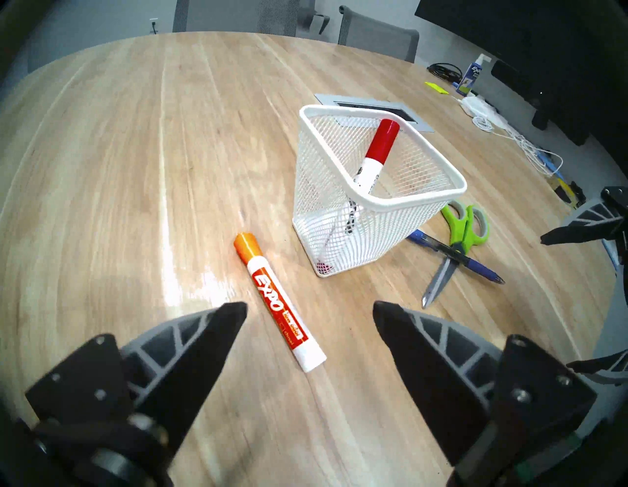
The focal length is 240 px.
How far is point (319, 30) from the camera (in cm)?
185.6
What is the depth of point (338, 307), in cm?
19.9
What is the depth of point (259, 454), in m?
0.127
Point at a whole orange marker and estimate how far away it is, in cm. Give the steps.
Position in the image: (278, 304)
Edge pixels: (237, 234), (316, 367)
Size in the image = √((316 - 237)² + (367 - 234)²) = 155 px
Actual size ≈ 11.9 cm
Distance from the camera = focal length · actual size / size in the image = 240 · 11.9 / 155 = 18.4 cm
